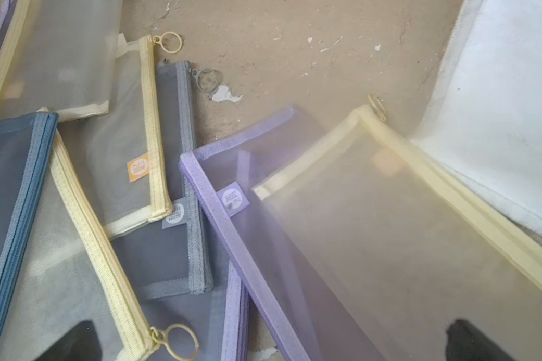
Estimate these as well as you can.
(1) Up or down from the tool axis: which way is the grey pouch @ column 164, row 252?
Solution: down
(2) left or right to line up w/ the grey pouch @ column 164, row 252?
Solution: left
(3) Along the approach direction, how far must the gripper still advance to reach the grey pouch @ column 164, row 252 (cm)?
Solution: roughly 12.7 cm
